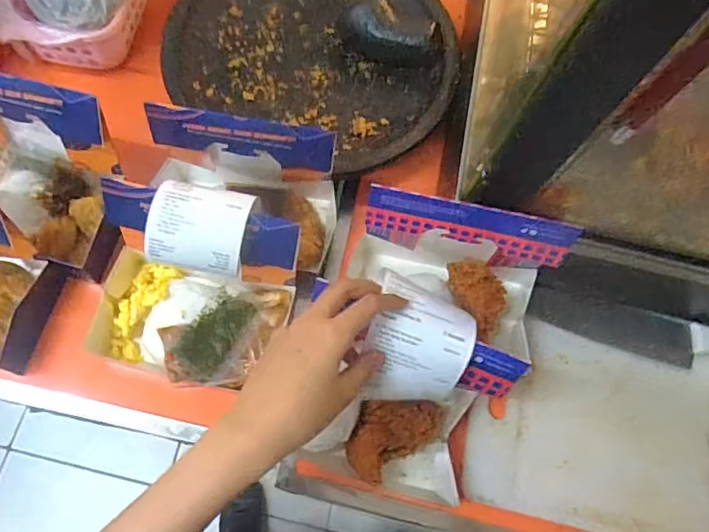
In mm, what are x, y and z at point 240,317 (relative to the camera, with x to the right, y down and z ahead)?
(-116, 51, 526)

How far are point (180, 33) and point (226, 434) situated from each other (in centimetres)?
51.9

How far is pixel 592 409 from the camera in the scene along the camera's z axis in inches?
22.72

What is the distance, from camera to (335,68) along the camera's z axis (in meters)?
0.66

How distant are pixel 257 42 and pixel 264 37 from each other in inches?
0.51

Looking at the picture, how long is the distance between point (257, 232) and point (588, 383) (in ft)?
1.28

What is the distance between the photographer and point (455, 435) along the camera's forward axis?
53.9 centimetres

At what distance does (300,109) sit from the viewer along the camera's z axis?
0.64 meters

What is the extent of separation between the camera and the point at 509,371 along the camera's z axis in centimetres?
42.5

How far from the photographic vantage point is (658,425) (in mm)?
572

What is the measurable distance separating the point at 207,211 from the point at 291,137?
0.11 meters

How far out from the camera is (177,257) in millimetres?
442

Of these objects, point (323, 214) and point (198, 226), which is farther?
point (323, 214)

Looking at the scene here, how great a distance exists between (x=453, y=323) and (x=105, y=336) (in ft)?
1.13

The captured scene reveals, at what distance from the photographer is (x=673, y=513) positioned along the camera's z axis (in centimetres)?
53.5

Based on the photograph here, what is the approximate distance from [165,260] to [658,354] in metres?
0.52

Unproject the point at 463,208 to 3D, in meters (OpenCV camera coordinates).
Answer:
(0.093, -0.050, 0.467)

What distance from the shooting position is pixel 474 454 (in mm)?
542

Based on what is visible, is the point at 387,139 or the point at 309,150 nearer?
the point at 309,150

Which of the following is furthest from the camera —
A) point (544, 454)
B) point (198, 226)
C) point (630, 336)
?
point (630, 336)

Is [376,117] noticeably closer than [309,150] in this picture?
No

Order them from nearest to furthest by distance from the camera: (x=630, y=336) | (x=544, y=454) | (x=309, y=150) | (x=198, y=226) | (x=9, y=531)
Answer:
(x=198, y=226)
(x=309, y=150)
(x=544, y=454)
(x=630, y=336)
(x=9, y=531)

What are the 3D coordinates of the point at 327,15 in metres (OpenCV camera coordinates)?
(-0.037, -0.334, 0.695)
